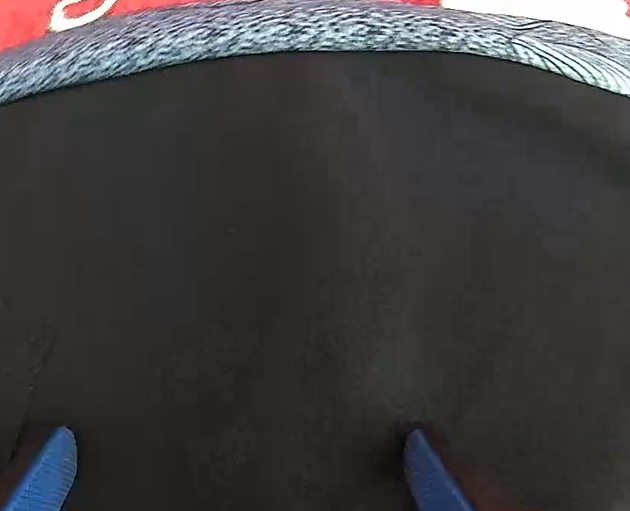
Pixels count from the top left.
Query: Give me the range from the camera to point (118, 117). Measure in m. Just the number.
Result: 0.144
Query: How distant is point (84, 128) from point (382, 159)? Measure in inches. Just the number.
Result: 3.9
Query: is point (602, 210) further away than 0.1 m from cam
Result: Yes.
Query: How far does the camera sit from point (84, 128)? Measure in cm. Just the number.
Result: 14.2
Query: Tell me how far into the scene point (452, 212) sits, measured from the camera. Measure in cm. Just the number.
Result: 14.2
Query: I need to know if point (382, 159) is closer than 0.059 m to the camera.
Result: No.
